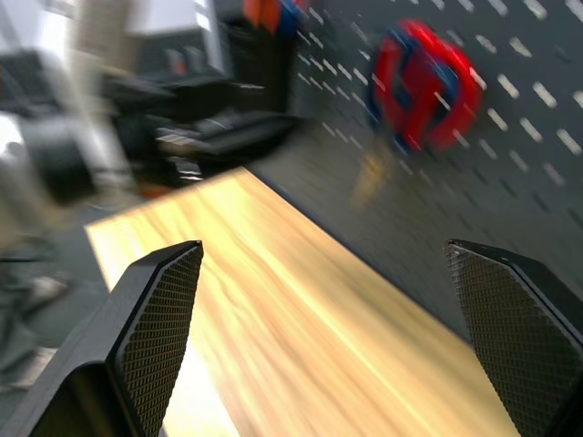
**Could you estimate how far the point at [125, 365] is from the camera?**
approximately 6.0 cm

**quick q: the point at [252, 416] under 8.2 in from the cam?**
no

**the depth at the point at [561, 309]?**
approximately 6.4 cm

